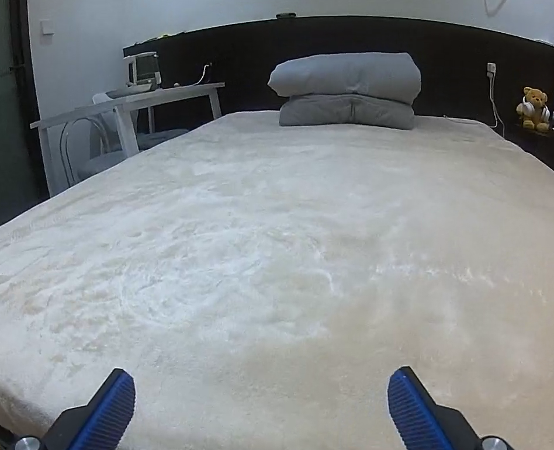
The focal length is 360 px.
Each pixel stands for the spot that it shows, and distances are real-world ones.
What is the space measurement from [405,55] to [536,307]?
155.6 centimetres

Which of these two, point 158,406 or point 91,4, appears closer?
point 158,406

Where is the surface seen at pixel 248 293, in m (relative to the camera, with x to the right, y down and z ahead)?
(-0.030, 0.072, 0.376)

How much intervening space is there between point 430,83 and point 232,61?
45.50 inches

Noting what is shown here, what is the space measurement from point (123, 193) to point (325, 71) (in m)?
1.127

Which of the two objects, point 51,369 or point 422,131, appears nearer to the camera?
point 51,369

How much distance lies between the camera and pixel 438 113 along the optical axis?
1.838m

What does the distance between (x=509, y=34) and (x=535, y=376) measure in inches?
86.06

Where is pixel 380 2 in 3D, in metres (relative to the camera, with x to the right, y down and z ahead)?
(0.597, -1.297, 1.714)

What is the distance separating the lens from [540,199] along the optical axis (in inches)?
24.26

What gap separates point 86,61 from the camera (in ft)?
5.831

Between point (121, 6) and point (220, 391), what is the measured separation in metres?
2.627

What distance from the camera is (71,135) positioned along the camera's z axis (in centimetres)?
158.1

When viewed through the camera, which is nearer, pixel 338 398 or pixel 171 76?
pixel 338 398

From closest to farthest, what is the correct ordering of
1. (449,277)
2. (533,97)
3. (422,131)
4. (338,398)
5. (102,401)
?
(102,401) < (338,398) < (449,277) < (422,131) < (533,97)

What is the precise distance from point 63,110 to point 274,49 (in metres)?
1.239

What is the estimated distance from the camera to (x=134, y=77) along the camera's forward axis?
1.749 m

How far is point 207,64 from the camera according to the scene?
2.045 m

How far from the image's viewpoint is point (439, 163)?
0.874 metres

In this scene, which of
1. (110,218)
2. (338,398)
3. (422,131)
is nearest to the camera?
(338,398)

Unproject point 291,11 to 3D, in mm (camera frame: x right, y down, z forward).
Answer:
(99, -1273, 1854)

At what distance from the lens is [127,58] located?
1704 millimetres

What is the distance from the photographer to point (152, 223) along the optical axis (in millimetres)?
585
